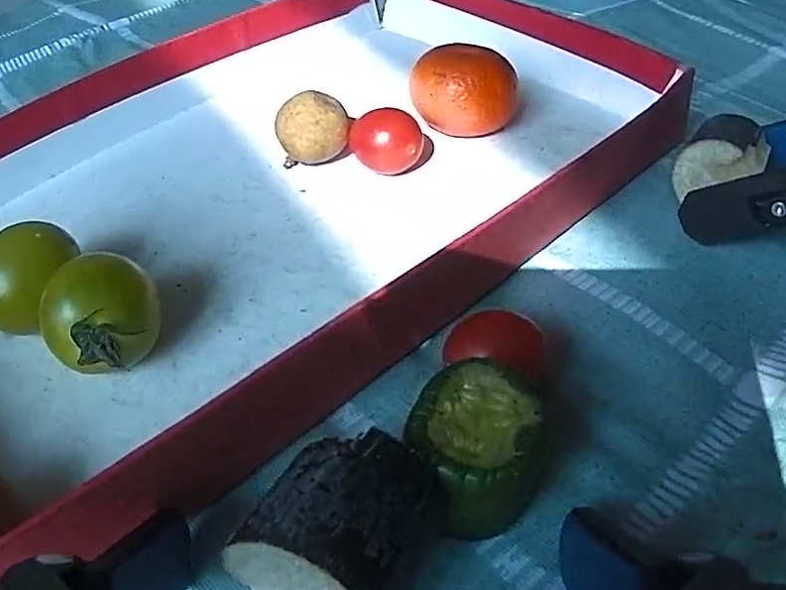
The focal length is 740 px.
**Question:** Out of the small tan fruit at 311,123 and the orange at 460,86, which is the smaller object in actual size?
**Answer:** The small tan fruit.

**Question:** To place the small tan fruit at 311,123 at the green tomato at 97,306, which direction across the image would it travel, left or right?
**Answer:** Left.

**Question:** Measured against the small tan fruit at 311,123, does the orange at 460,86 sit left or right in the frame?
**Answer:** Right.

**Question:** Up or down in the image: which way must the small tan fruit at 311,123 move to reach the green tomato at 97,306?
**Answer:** Down.

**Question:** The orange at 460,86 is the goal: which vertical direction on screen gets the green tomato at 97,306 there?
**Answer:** Up.

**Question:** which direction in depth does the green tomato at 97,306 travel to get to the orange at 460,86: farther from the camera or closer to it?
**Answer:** Farther.

